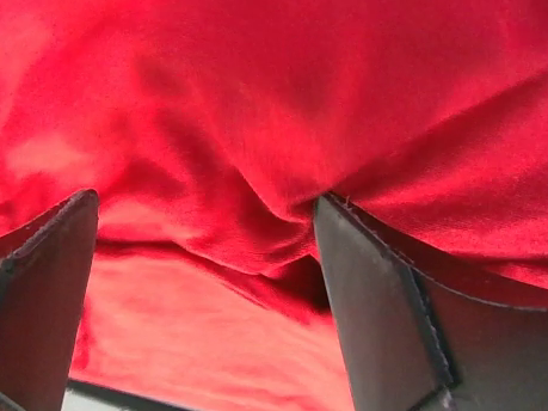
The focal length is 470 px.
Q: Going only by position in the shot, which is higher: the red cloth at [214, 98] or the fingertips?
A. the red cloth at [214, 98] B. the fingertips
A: A. the red cloth at [214, 98]
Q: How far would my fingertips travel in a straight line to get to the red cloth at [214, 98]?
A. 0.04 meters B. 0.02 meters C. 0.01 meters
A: A. 0.04 meters
